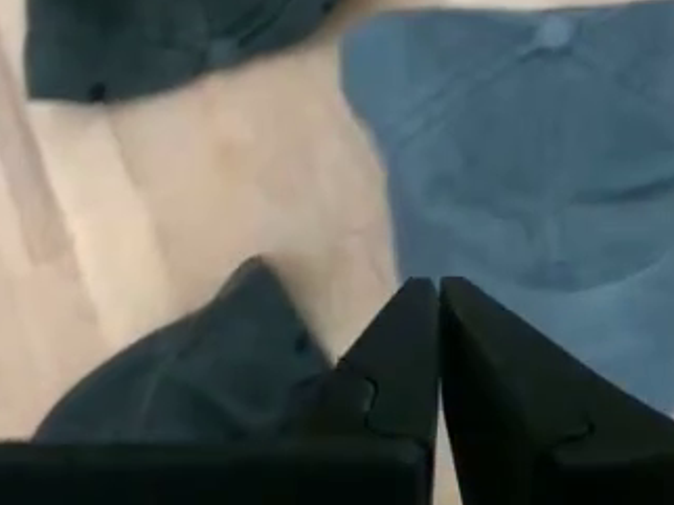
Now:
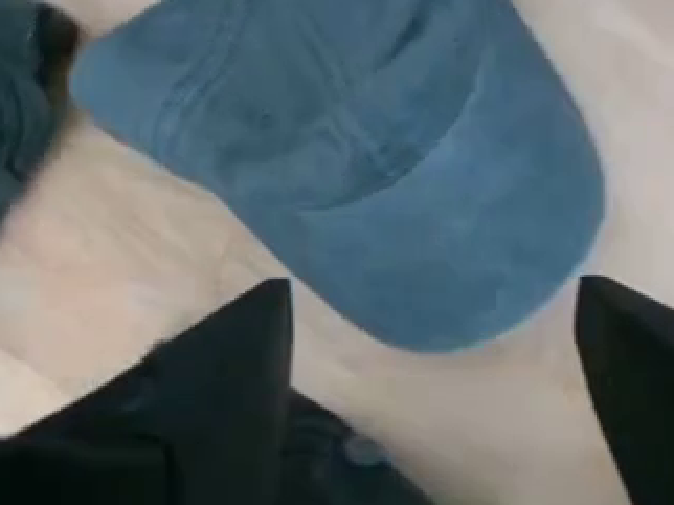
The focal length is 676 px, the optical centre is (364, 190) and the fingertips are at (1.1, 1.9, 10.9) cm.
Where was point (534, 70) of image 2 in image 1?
out of view
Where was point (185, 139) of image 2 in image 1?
[415, 145]
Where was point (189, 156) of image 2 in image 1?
[411, 161]
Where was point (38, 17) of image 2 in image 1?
out of view
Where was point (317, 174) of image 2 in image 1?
[502, 247]
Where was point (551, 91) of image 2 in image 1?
out of view
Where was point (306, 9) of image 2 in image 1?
[563, 99]
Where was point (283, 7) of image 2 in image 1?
[547, 83]
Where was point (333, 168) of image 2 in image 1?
[518, 253]
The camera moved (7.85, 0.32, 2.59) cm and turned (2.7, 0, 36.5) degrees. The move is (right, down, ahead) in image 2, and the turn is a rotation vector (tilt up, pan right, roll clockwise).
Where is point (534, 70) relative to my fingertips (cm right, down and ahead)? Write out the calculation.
In image 1: out of view, so can't triangulate
Depth by eye ~ 26.7 cm
Right of the camera = (x - centre x) * depth / focal length = (534 - 364) * 26.7 / 676 = 6.7 cm
Down from the camera = (y - centre y) * depth / focal length = (70 - 190) * 26.7 / 676 = -4.7 cm
From the fingertips = (right, down, depth) - fingertips = (6.7, -4.7, 26.7) - (1.1, 1.9, 10.9) = (5.6, -6.6, 15.8) cm
Between the fingers? no
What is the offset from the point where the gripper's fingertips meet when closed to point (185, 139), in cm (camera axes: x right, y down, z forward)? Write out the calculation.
In image 1: (415, 145)
Lens distortion: small
Without the rotation = (415, 145) rotated by (-2.7, 0, -36.5) degrees = (388, 153)
Shift in x = 388 - 185 = 203 px
Pixels from centre = 388 - 364 = 24 px
Depth = (focal length * move right - pixels from centre * move ahead) / shift = (676 * 7.85 - 24 * 2.59) / 203 = (5306.6 - 62.16) / 203 = 5244.44 / 203 = 25.8 cm
Right of the camera = (x - centre x) * depth / focal length = (185 - 364) * 25.8 / 676 = -6.8 cm
Down from the camera = (y - centre y) * depth / focal length = (139 - 190) * 25.8 / 676 = -1.9 cm
From the fingertips = (right, down, depth) - fingertips = (-6.8, -1.9, 25.8) - (1.1, 1.9, 10.9) = (-7.9, -3.8, 14.9) cm
Between the fingers? no
